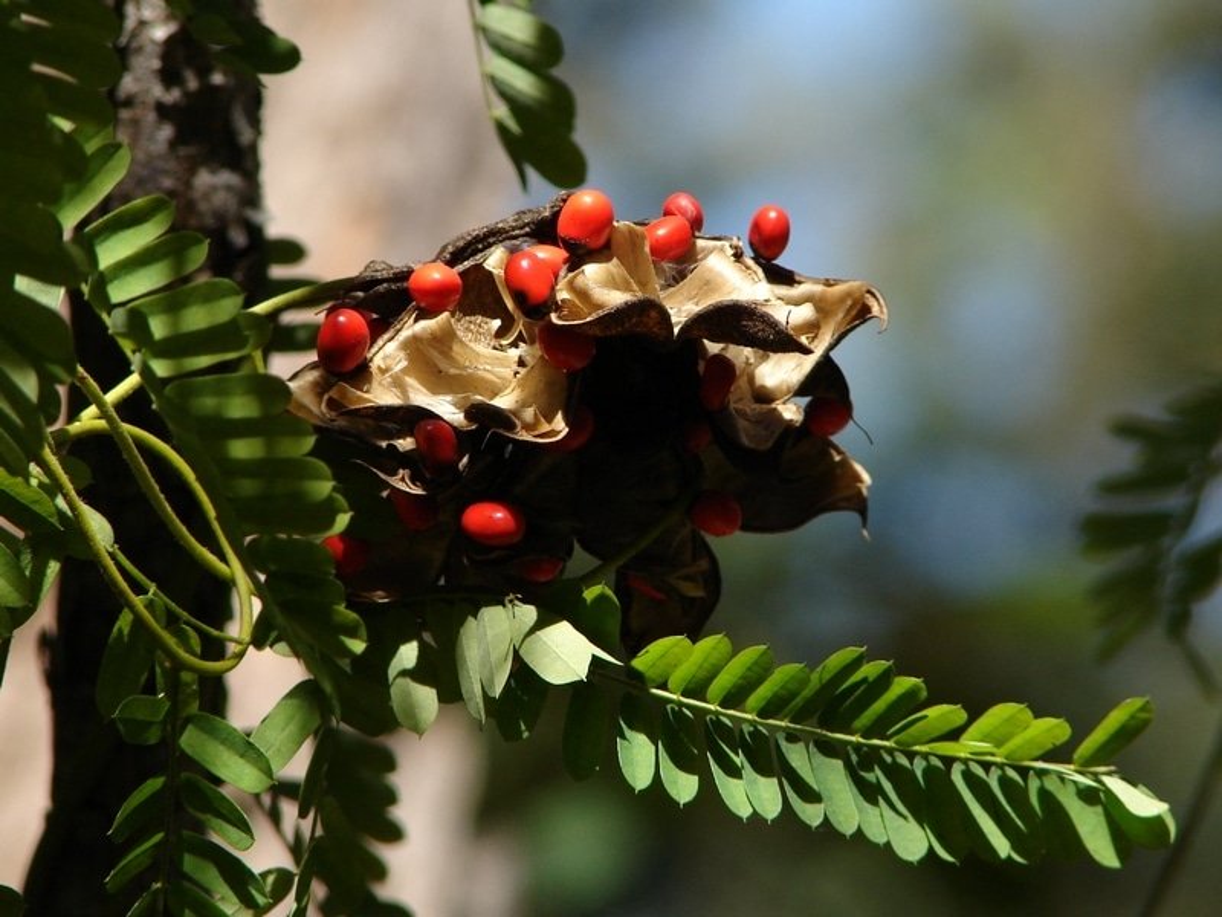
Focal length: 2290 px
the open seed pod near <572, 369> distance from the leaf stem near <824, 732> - 5.2 centimeters
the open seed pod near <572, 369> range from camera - 24.4 centimeters
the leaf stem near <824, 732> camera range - 25.9 centimeters
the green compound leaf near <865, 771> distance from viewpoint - 25.9 centimeters
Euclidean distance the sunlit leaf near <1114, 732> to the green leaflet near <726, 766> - 4.4 centimeters
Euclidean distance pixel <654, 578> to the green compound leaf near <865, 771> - 3.4 centimeters
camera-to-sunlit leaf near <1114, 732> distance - 25.6 centimeters
